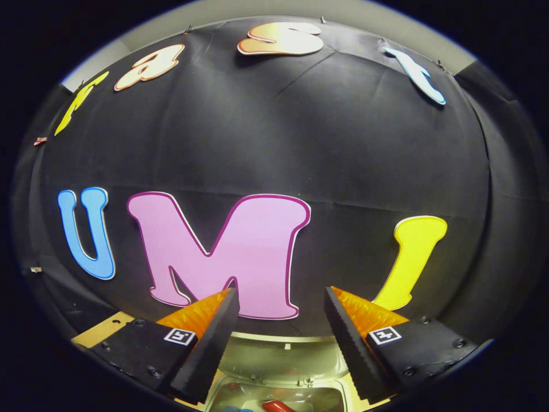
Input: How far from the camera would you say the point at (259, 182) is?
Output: 277 millimeters
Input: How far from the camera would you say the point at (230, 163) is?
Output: 275 millimeters
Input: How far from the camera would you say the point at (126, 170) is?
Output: 278 millimeters
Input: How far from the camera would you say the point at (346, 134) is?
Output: 261 millimeters
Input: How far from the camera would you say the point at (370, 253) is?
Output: 289 millimeters
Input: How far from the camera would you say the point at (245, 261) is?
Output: 295 millimeters
